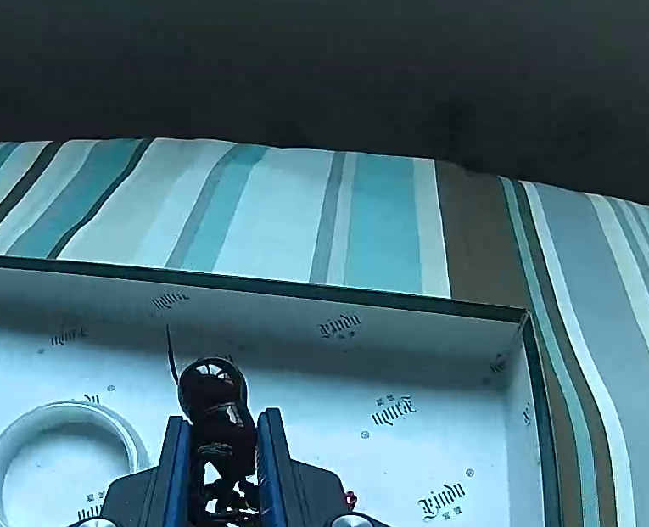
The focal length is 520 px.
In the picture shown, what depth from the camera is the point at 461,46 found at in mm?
527

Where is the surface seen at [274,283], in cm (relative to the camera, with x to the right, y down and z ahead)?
(-2.0, 0.8, 20.6)

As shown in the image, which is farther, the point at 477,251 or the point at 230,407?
the point at 477,251

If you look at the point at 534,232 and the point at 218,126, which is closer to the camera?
the point at 534,232

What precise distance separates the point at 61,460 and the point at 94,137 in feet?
1.846

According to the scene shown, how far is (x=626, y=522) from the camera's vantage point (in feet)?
0.547

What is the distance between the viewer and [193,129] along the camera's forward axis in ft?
2.045

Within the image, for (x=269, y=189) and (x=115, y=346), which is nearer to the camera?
(x=115, y=346)

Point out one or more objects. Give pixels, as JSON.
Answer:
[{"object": "white bangle", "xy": [62, 473]}]

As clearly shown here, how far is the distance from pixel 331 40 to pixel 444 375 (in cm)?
43.8

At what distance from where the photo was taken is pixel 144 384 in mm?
205

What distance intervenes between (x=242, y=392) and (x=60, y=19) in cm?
59.4

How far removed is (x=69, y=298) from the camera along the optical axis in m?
0.218

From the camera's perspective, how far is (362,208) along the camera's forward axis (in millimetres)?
322

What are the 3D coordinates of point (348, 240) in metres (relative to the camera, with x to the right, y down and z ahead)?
(0.013, -0.013, 0.289)

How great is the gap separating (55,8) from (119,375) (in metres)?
0.523

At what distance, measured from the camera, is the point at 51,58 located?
1.822ft

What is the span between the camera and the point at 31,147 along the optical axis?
390 millimetres
